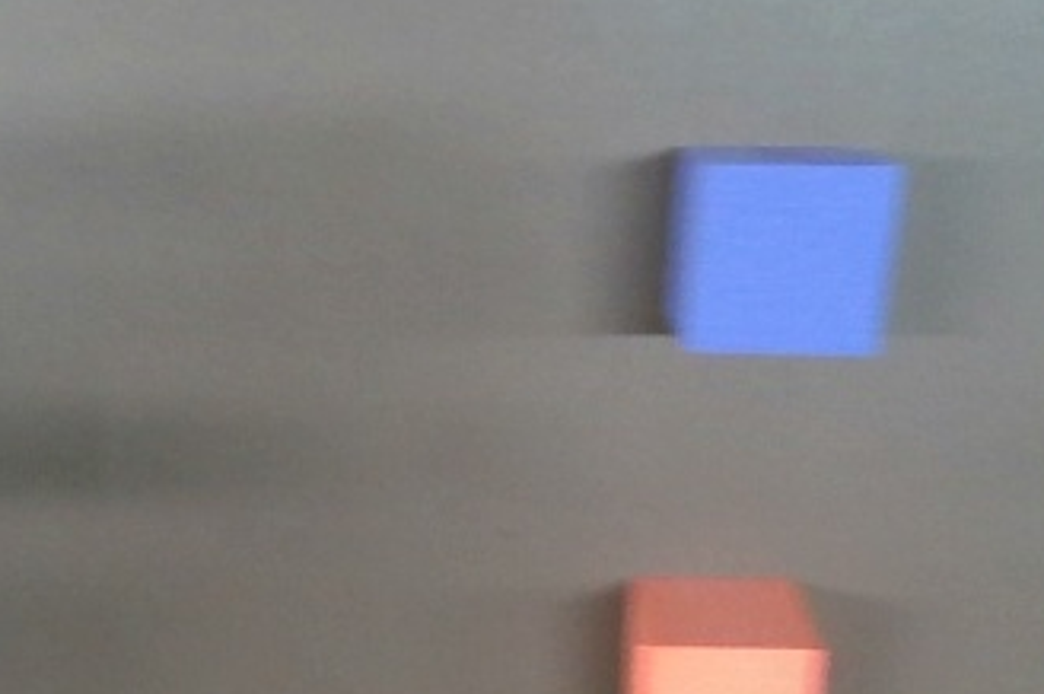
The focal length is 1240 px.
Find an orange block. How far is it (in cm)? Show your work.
Position in the image: (730, 660)
Edge pixels: (625, 684), (822, 684)
Size in the image = 822 - 625 = 197 px
True size: about 6.9 cm
Distance from the camera = focal length * true size / size in the image = 1240 * 6.9 / 197 = 43.4 cm
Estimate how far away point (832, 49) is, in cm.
40.9
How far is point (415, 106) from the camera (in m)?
0.432
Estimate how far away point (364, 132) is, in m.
0.437
